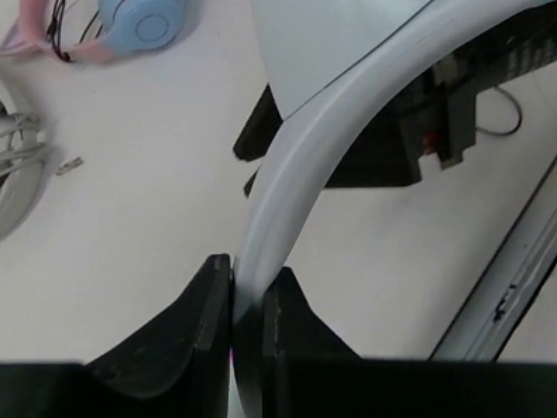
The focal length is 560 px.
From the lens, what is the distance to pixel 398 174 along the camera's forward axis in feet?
0.797

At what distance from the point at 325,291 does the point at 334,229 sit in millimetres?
55

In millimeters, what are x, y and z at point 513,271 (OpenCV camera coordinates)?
(191, 51, 449)

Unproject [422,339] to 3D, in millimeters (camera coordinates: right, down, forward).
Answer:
(116, 105, 445)

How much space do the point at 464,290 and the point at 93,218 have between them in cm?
34.5

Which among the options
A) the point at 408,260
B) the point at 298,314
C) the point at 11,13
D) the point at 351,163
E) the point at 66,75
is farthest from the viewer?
the point at 11,13

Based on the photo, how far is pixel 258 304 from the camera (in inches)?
4.90

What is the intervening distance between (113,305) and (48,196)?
13.7cm

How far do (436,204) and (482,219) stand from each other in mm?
40

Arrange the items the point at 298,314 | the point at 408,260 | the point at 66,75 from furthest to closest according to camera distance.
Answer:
the point at 66,75 → the point at 408,260 → the point at 298,314

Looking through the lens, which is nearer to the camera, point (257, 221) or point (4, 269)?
point (257, 221)

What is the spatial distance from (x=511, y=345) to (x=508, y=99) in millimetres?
215

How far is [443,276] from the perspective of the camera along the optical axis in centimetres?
45.7

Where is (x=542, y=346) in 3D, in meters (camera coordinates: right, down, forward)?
(0.201, 0.105, 0.421)

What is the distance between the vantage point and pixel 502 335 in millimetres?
432

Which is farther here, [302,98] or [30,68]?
[30,68]

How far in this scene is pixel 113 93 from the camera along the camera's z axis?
22.66 inches

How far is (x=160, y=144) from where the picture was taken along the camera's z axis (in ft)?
1.791

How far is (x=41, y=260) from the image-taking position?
1.741 ft

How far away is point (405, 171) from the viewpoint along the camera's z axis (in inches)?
9.44

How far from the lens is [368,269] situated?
470 millimetres

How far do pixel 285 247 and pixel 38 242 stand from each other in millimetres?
476

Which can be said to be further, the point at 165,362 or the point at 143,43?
the point at 143,43
